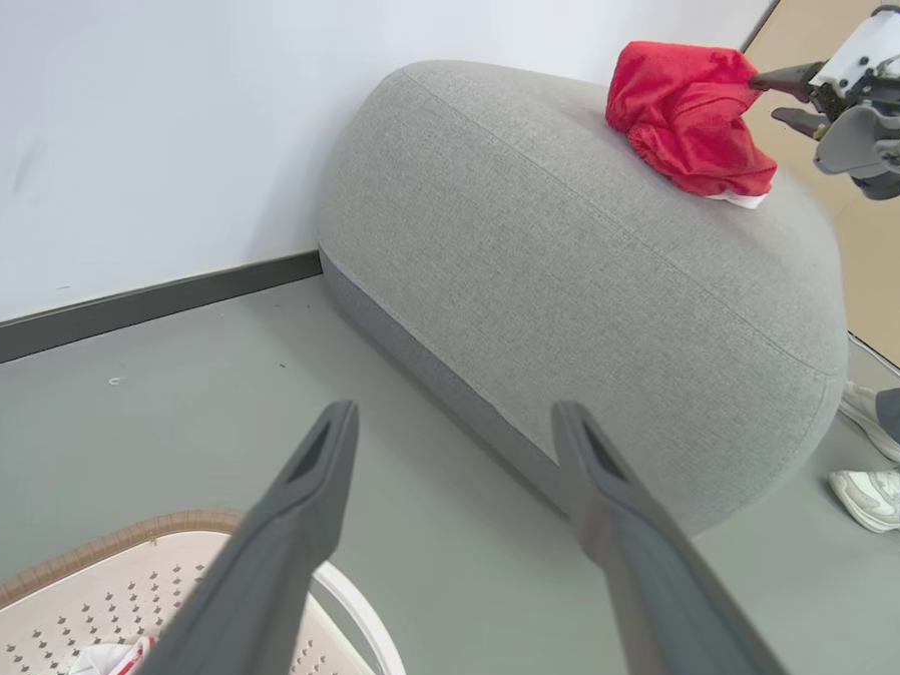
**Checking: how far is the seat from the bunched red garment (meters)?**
0.173 metres.

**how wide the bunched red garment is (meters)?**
0.128 metres.

